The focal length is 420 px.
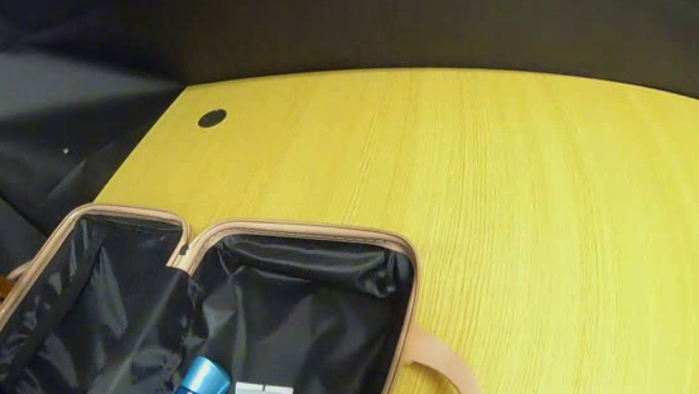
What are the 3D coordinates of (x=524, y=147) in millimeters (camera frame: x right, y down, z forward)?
(245, -81, 512)

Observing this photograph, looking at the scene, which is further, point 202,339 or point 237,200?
point 237,200

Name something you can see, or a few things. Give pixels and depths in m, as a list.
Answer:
- packed suitcase [208,371]: 0.324 m

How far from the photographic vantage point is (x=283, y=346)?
374mm

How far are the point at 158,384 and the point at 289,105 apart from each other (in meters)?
0.513

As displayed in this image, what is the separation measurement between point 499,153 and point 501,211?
0.105 m

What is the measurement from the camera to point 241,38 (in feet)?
2.008

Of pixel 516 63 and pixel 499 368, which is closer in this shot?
pixel 499 368

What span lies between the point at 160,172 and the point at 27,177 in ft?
1.201

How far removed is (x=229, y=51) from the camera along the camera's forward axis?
0.639 m

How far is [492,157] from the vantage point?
0.506 metres

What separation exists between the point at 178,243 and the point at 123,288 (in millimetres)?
91

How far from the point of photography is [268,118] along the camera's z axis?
636 mm

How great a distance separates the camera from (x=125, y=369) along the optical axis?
295 mm

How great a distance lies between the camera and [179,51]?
635 millimetres

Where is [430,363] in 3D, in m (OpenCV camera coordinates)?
(0.070, 0.135, 0.276)

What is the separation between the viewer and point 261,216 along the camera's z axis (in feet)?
1.639

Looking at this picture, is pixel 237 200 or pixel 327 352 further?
pixel 237 200
